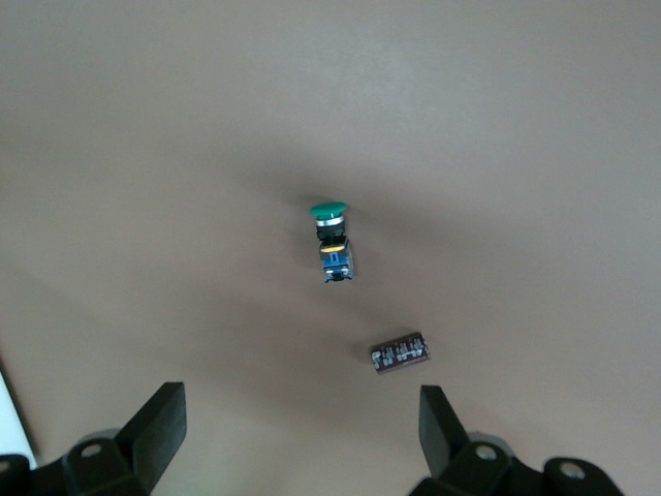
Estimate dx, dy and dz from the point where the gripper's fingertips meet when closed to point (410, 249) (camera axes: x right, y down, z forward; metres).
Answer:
(0.095, -0.060, 0.270)

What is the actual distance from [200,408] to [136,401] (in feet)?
0.29

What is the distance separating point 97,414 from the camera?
1.777 feet

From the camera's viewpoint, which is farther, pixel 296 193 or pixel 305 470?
pixel 305 470

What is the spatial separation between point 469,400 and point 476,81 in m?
0.36

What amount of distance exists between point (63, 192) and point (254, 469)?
42.7cm

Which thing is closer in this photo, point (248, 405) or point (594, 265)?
point (594, 265)

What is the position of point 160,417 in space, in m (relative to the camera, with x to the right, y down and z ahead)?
(-0.056, 0.054, 0.128)

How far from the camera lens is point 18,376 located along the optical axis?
534 mm

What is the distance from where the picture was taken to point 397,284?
0.45 metres

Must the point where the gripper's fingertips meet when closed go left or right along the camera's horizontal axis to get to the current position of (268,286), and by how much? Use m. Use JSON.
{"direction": "left", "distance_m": 0.064}

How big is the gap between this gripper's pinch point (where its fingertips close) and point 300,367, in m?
0.34

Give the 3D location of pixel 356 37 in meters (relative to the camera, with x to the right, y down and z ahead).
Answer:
(0.023, -0.202, 0.378)

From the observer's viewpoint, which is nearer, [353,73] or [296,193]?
[353,73]

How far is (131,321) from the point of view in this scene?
19.40 inches

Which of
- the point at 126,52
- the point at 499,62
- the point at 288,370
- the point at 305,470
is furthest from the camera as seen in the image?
the point at 305,470

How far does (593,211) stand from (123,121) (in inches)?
19.63

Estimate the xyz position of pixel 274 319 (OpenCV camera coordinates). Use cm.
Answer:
(-7.0, 8.3, 47.4)

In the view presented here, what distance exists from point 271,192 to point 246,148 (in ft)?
0.17

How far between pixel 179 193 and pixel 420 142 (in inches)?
10.41

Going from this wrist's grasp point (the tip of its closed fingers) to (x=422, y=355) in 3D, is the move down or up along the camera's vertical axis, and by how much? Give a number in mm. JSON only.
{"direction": "down", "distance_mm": 59}

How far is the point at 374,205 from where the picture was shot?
0.42 m

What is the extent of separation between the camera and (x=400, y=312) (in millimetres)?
457

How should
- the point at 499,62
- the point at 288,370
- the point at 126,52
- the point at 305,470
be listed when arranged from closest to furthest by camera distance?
the point at 499,62, the point at 126,52, the point at 288,370, the point at 305,470

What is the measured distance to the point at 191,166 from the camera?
0.43 meters

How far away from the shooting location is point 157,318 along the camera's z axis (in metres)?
0.49

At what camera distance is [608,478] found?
9.4cm
